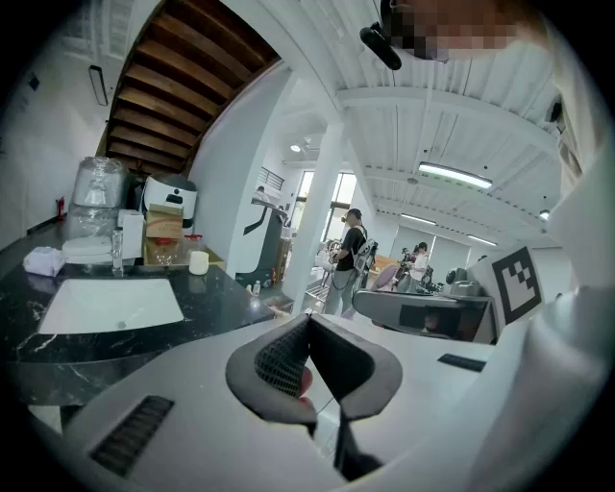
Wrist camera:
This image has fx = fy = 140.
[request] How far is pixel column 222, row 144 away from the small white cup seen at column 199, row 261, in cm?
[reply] approx. 153.0 cm
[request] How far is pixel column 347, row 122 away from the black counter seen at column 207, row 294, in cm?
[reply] approx. 236.7 cm
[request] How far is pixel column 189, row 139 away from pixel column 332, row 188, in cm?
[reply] approx. 209.2 cm
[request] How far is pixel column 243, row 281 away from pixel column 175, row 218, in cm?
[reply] approx. 95.0 cm
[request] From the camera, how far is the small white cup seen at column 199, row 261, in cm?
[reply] approx. 59.1 cm
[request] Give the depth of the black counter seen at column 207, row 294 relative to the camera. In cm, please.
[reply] approx. 49.0 cm
